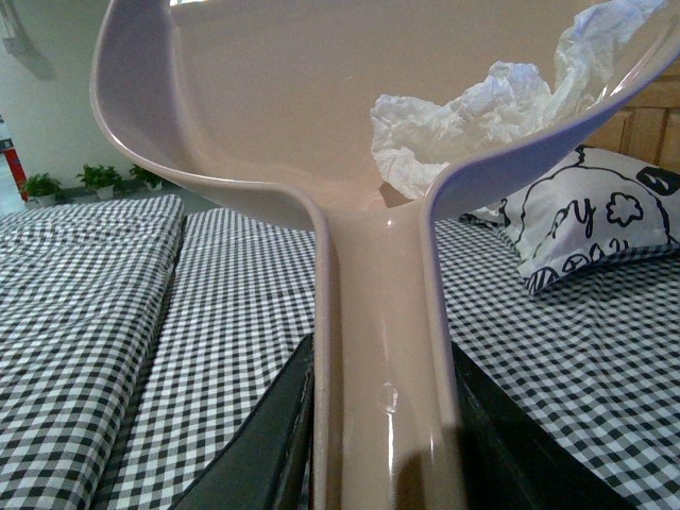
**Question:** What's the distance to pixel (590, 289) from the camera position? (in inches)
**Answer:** 28

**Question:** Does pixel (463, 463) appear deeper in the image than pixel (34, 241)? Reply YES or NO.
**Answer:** NO

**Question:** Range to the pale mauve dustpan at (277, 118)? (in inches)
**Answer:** 8

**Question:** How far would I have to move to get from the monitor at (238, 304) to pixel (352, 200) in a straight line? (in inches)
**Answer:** not in frame

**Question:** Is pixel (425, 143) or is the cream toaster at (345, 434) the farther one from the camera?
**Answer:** not found

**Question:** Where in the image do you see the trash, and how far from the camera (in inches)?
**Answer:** (468, 121), 6 in

